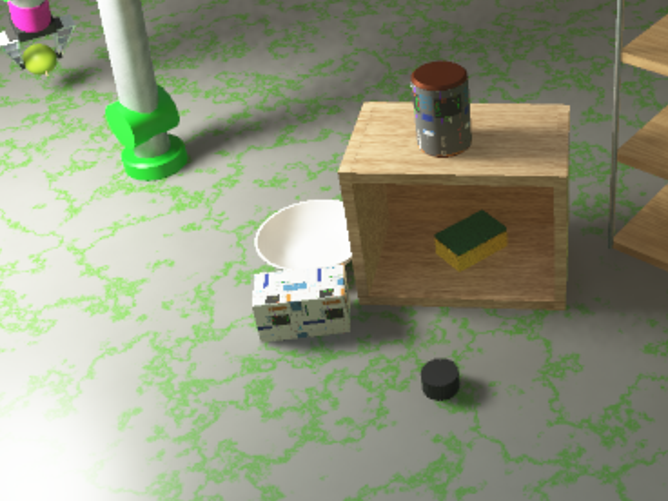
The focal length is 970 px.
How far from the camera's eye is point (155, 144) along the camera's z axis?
1736 millimetres

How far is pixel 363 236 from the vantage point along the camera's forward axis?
54.04 inches

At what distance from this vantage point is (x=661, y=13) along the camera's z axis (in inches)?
79.54

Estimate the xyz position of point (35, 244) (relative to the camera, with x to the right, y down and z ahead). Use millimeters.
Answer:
(-468, -13, 1657)

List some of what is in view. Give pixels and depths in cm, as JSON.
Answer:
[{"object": "box", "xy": [302, 304], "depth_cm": 135.6}, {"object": "sponge", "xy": [471, 240], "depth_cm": 142.4}]

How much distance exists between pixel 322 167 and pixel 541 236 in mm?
441

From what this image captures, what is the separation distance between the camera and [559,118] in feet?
4.32

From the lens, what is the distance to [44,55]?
1.94 metres

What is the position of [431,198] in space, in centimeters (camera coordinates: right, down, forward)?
(15.0, -8.0, 150.2)

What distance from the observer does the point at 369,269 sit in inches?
55.66

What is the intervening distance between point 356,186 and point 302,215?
0.27m

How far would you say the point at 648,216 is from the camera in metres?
1.47

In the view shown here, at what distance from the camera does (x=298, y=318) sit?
1.37 meters

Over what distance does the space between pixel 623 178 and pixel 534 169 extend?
0.41 m
